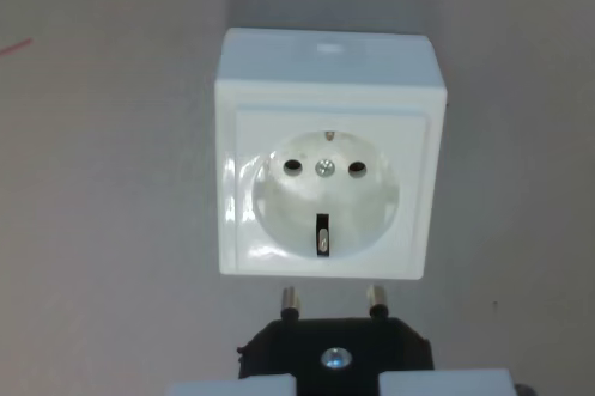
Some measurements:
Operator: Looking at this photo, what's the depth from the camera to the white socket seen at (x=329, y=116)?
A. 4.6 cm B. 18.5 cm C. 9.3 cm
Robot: B
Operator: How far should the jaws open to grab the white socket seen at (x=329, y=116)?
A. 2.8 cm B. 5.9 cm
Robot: B
